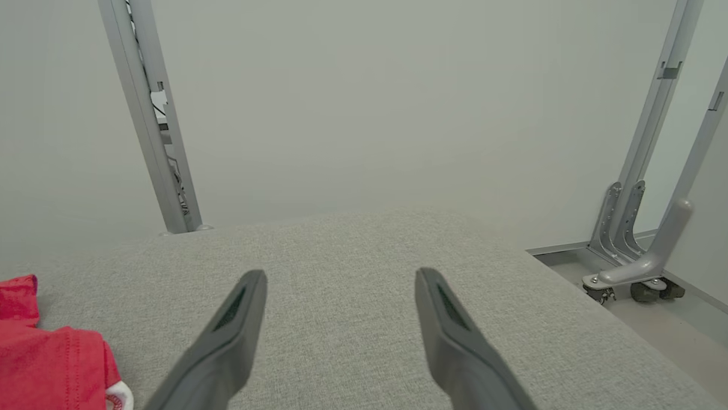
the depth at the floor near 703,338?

~28.2 inches

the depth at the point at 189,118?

~23.6 inches

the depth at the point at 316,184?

~28.0 inches

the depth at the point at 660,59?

~30.2 inches

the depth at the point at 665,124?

~31.9 inches

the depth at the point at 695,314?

~30.6 inches

